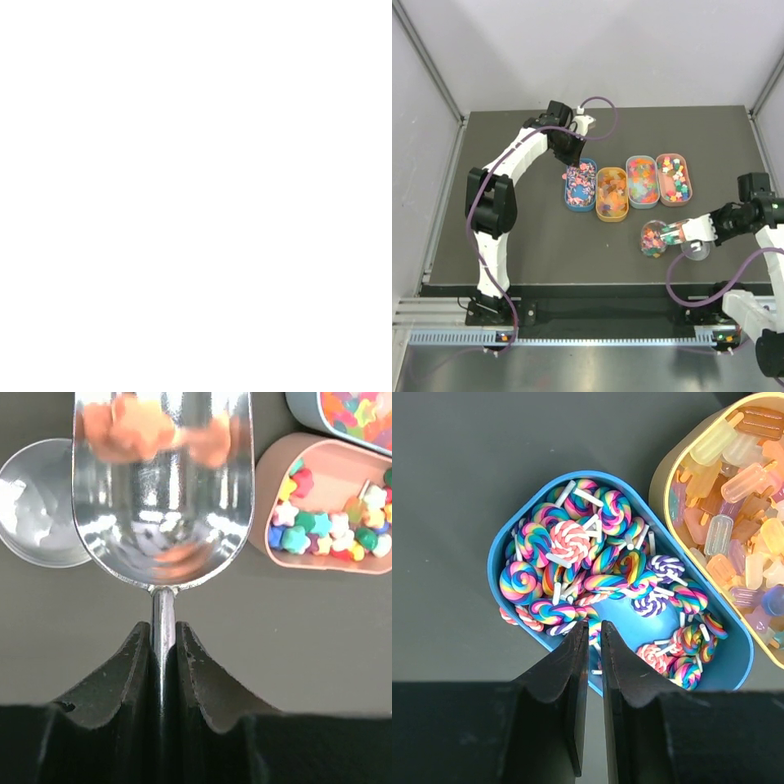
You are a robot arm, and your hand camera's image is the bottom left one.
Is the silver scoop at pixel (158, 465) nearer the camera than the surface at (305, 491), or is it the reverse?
the silver scoop at pixel (158, 465)
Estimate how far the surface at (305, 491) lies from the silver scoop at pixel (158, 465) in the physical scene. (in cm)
approx. 24.0 cm
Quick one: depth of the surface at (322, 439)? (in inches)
approx. 11.3 in
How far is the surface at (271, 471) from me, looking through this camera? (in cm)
approx. 29.7 cm
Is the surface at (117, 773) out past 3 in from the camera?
no
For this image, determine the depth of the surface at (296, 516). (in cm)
approx. 34.3 cm
